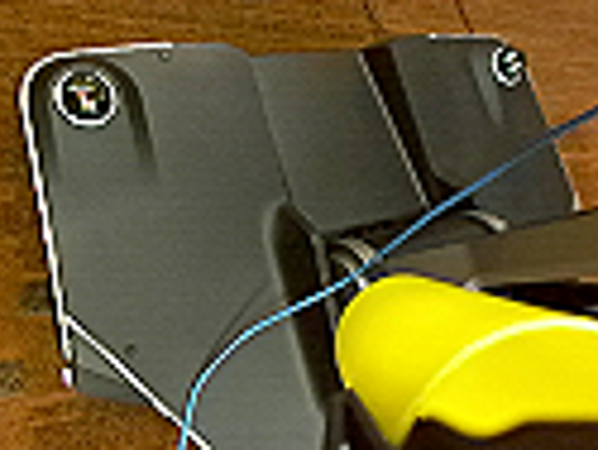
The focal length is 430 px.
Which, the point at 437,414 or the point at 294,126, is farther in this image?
the point at 294,126

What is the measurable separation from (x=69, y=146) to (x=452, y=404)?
0.37 metres

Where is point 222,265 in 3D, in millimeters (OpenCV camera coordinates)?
(-72, 38, 405)

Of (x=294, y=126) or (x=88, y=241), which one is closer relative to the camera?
(x=88, y=241)

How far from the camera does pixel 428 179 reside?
53.5 centimetres

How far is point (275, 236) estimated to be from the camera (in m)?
0.43

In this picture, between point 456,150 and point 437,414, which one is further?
point 456,150

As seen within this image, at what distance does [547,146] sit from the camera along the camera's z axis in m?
0.61

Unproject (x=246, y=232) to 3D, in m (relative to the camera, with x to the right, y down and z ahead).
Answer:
(-0.051, 0.007, 0.420)

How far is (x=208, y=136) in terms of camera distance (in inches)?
17.07

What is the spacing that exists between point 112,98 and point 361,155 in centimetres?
28.6

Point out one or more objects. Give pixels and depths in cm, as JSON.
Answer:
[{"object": "yellow bowl", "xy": [495, 361], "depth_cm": 16.3}]

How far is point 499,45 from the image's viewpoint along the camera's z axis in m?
0.61

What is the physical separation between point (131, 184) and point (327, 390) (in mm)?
261

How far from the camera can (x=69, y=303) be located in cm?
35.8

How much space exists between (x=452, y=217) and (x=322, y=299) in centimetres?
18.0

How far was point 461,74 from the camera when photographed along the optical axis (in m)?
0.58

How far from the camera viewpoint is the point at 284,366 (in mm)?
398
